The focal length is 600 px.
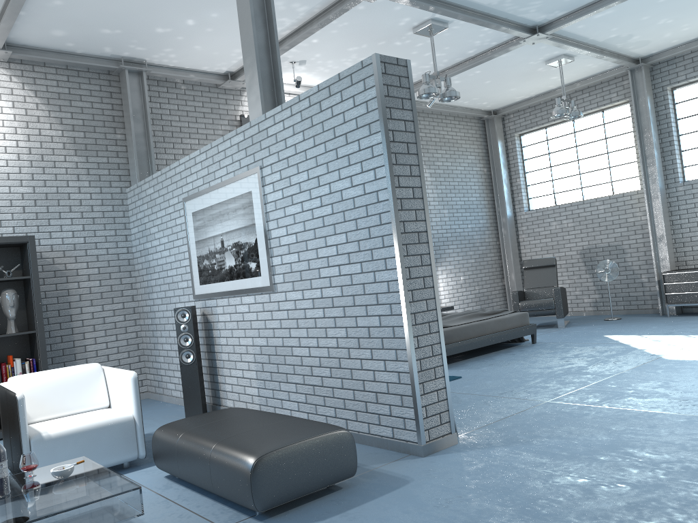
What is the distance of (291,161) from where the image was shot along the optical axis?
453 cm

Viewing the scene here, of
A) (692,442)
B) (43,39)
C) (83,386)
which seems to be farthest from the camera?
(43,39)

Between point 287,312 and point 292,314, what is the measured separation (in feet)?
0.21

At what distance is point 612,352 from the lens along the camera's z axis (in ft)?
21.6

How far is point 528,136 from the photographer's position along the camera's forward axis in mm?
11497

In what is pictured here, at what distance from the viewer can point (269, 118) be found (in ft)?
15.5

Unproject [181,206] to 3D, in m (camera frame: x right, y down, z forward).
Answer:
(-1.68, -0.55, 6.06)

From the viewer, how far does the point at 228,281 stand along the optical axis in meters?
5.39

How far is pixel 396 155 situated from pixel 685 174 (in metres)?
7.49

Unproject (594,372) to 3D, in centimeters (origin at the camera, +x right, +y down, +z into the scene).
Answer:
(229, 103, 563)

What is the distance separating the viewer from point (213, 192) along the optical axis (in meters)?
5.50

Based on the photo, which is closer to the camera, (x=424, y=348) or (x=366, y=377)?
(x=424, y=348)

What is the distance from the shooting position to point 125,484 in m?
2.81

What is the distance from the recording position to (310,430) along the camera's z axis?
3248mm

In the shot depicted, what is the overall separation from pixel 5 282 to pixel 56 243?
0.73 metres

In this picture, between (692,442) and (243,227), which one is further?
(243,227)

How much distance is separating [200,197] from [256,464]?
131 inches

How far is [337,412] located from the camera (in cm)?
432

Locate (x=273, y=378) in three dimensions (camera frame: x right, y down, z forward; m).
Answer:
(-0.62, 0.96, 4.95)

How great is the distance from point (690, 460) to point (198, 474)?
261cm

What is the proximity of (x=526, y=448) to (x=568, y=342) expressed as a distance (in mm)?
4399

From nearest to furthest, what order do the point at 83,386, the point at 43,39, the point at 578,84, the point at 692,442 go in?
the point at 692,442 < the point at 83,386 < the point at 43,39 < the point at 578,84

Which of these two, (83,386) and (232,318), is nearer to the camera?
(83,386)
